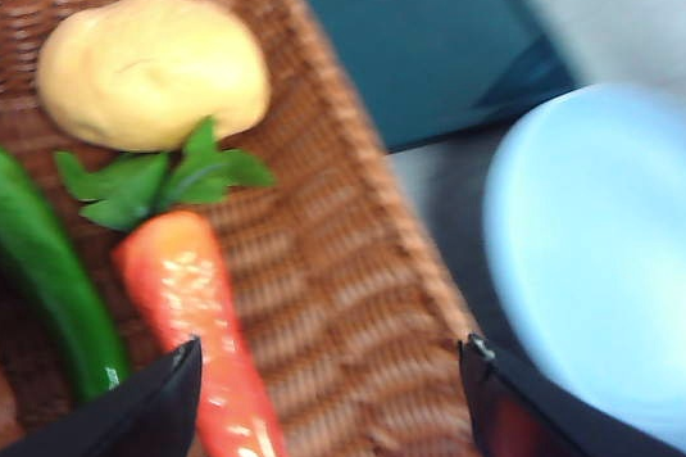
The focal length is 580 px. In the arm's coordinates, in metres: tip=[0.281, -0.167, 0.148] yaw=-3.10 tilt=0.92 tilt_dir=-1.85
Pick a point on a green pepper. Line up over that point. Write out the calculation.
Green pepper: at (23, 258)
Going straight down, the gripper lands at: (220, 444)
Offset right in the picture: about -0.081 m
Offset up in the picture: about 0.054 m
Picture right, in the arm's axes = (cos(yaw), sin(yaw)) = (cos(-3.10), sin(-3.10)) = (-0.999, -0.042)
Picture up, in the arm's axes = (-sin(yaw), cos(yaw)) = (0.042, -0.999)
Move = offset right * picture right + offset up * picture up = -0.081 * (-0.999, -0.042) + 0.054 * (0.042, -0.999) = (0.083, -0.051) m
New position = tip + move = (0.281, -0.167) + (0.083, -0.051) = (0.364, -0.218) m
Length of the move = sqrt(0.083^2 + (-0.051)^2) = 0.097 m
Lined up already (within 0.02 m)? 0.097 >= 0.02, so no
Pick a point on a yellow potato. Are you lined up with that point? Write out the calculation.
Yellow potato: at (151, 71)
Going straight down, the gripper lands at: (220, 444)
Offset right in the picture: about -0.051 m
Offset up in the picture: about 0.128 m
Picture right, in the arm's axes = (cos(yaw), sin(yaw)) = (cos(-3.10), sin(-3.10)) = (-0.999, -0.042)
Picture up, in the arm's axes = (-sin(yaw), cos(yaw)) = (0.042, -0.999)
Move = offset right * picture right + offset up * picture up = -0.051 * (-0.999, -0.042) + 0.128 * (0.042, -0.999) = (0.056, -0.126) m
New position = tip + move = (0.281, -0.167) + (0.056, -0.126) = (0.337, -0.293) m
Length of the move = sqrt(0.056^2 + (-0.126)^2) = 0.138 m
Lined up (within 0.02 m)? 0.138 >= 0.02, so no
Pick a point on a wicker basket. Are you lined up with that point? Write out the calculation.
Wicker basket: at (350, 250)
Going straight down, the gripper lands at: (220, 444)
Offset right in the picture: about 0.046 m
Offset up in the picture: about 0.081 m
Picture right, in the arm's axes = (cos(yaw), sin(yaw)) = (cos(-3.10), sin(-3.10)) = (-0.999, -0.042)
Picture up, in the arm's axes = (-sin(yaw), cos(yaw)) = (0.042, -0.999)
Move = offset right * picture right + offset up * picture up = 0.046 * (-0.999, -0.042) + 0.081 * (0.042, -0.999) = (-0.043, -0.083) m
New position = tip + move = (0.281, -0.167) + (-0.043, -0.083) = (0.238, -0.250) m
Length of the move = sqrt((-0.043)^2 + (-0.083)^2) = 0.093 m
Lined up (within 0.02 m)? 0.093 >= 0.02, so no
